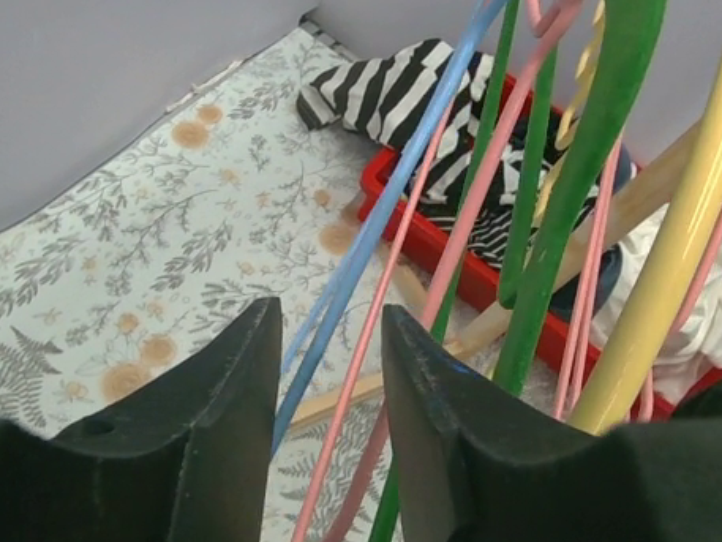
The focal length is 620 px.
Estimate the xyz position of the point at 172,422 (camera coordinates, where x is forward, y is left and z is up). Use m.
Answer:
(0.076, 0.023, -0.019)

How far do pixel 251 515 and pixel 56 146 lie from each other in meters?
0.561

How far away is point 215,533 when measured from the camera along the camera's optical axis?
0.072 m

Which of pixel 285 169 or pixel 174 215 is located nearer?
pixel 174 215

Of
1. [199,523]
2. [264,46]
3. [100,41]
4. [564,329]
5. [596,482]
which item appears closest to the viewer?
[596,482]

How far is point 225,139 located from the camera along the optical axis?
692 millimetres

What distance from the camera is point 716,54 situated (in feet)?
2.135

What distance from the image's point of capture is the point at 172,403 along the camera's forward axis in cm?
8.4

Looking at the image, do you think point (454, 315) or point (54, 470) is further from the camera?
point (454, 315)

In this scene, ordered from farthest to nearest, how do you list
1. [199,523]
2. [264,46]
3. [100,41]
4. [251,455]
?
1. [264,46]
2. [100,41]
3. [251,455]
4. [199,523]

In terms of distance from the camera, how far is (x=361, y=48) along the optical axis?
87.3 cm

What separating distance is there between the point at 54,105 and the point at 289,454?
373 mm

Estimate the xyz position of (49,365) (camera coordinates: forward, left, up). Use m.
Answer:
(0.517, 0.264, -0.080)

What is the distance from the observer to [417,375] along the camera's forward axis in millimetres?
98

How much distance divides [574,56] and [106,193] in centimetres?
55.1

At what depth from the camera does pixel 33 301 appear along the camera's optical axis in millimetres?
539

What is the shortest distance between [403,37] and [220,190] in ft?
1.161

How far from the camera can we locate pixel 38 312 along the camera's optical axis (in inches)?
21.07

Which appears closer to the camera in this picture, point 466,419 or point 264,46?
point 466,419

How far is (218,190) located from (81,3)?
0.754 ft

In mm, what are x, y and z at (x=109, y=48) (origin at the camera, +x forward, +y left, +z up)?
(545, 230, 203)

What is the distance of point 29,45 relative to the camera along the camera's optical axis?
1.525ft

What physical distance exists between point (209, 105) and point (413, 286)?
1.039 feet
